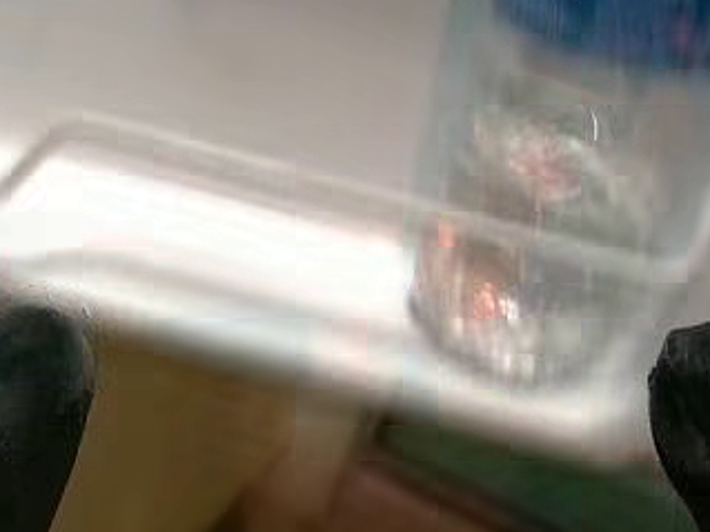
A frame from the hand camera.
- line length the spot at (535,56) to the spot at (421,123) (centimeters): 3.8
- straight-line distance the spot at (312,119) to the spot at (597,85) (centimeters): 7.9
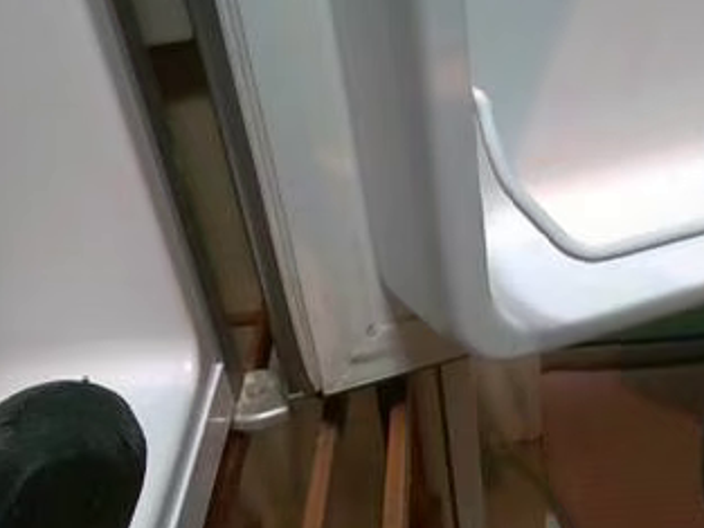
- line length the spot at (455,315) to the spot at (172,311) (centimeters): 11.1
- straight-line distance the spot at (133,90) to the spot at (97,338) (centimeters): 9.4
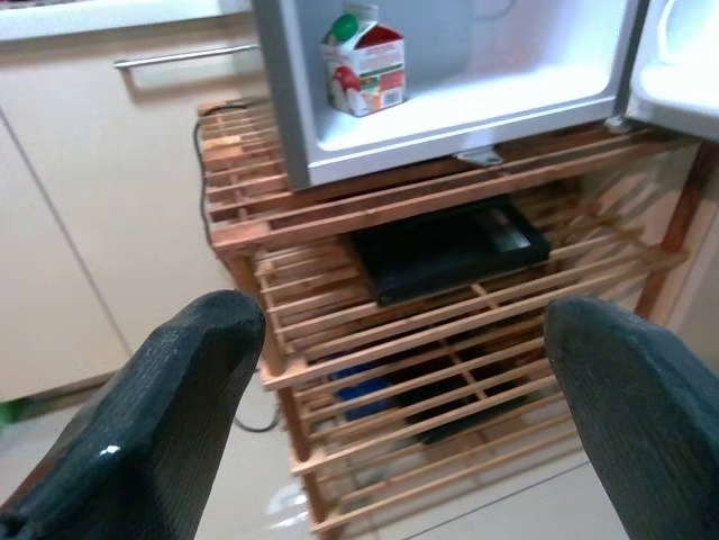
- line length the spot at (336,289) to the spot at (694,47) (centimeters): 46.3
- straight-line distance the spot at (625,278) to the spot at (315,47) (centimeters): 50.9
